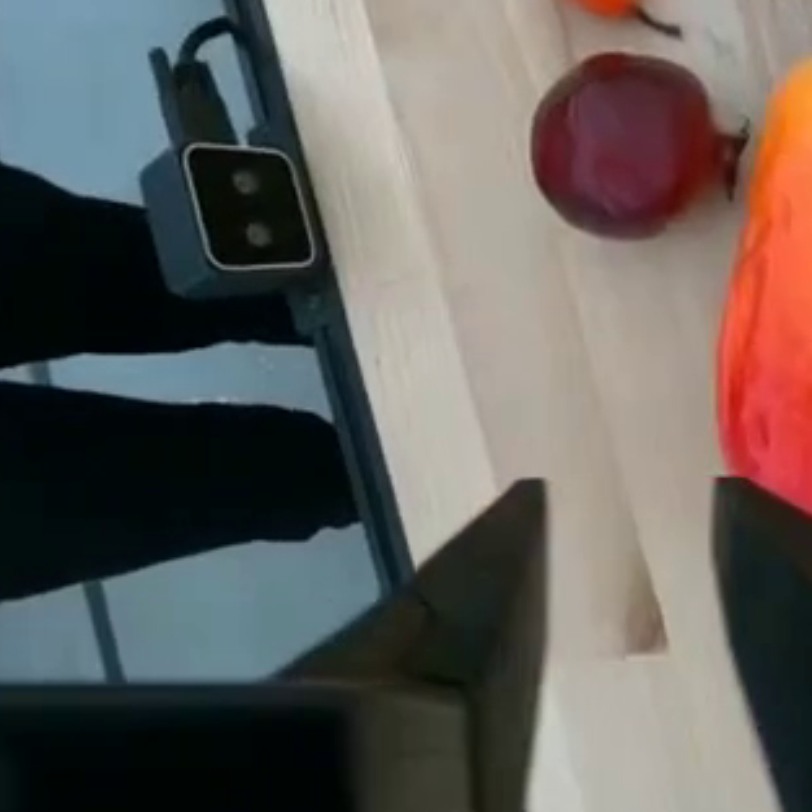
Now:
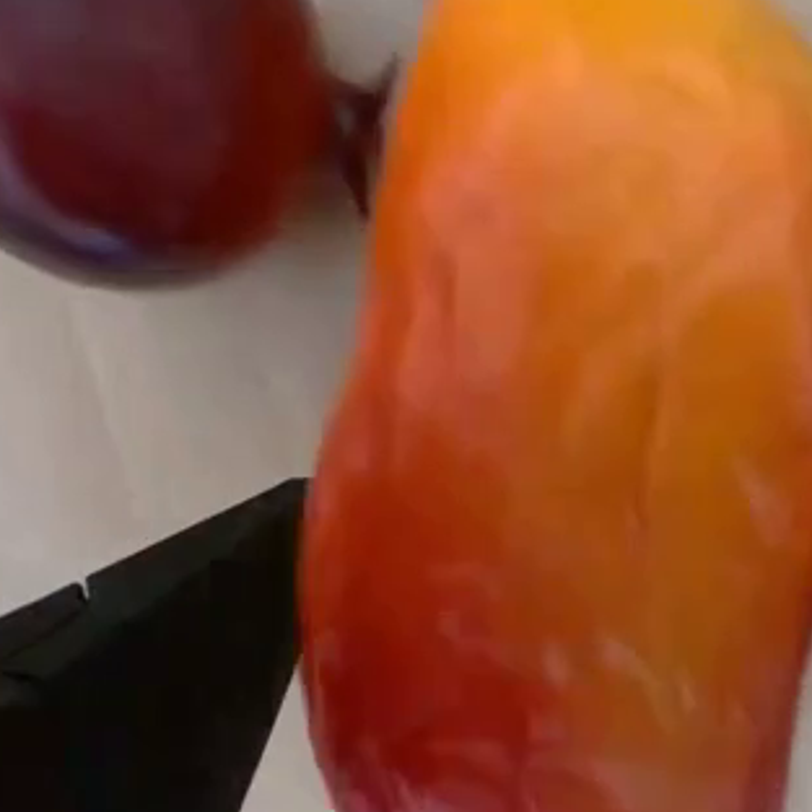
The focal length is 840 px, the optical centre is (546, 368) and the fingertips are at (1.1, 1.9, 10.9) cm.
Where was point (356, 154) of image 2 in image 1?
[732, 165]
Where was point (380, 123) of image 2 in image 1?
[744, 151]
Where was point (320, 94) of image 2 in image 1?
[716, 141]
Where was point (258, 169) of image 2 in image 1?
[689, 179]
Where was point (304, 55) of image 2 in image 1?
[709, 124]
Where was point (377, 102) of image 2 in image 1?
[743, 142]
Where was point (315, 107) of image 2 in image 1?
[713, 148]
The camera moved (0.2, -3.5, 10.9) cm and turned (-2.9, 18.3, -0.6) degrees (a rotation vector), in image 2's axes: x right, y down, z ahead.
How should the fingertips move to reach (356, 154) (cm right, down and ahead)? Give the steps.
Same point in image 1: (732, 165)
Lens distortion: small
Without the rotation = (732, 165) rotated by (2.9, -18.3, 0.6) degrees = (463, 124)
Shift in x = 463 - 356 = 107 px
Pixels from centre = 463 - 546 = -83 px
Depth = (focal length * move right - pixels from centre * move ahead) / shift = (840 * 0.2 - (-83) * 10.9) / 107 = (168 - (-904.7)) / 107 = 1072.7 / 107 = 10.0 cm
Right of the camera = (x - centre x) * depth / focal length = (356 - 546) * 10.0 / 840 = -2.3 cm
Down from the camera = (y - centre y) * depth / focal length = (154 - 368) * 10.0 / 840 = -2.5 cm
Offset = (right, down, depth) - fingertips = (-2.3, -2.5, 10.0) - (1.1, 1.9, 10.9) = (-3.4, -4.4, -0.9) cm
Between the fingers? no
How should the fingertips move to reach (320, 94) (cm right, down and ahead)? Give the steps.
Same point in image 1: (716, 141)
Lens distortion: small
Without the rotation = (716, 141) rotated by (2.9, -18.3, 0.6) degrees = (448, 98)
Shift in x = 448 - 320 = 128 px
Pixels from centre = 448 - 546 = -98 px
Depth = (focal length * move right - pixels from centre * move ahead) / shift = (840 * 0.2 - (-98) * 10.9) / 128 = (168 - (-1068.2)) / 128 = 1236.2 / 128 = 9.7 cm
Right of the camera = (x - centre x) * depth / focal length = (320 - 546) * 9.7 / 840 = -2.6 cm
Down from the camera = (y - centre y) * depth / focal length = (94 - 368) * 9.7 / 840 = -3.2 cm
Offset = (right, down, depth) - fingertips = (-2.6, -3.2, 9.7) - (1.1, 1.9, 10.9) = (-3.7, -5.1, -1.2) cm
Between the fingers? no
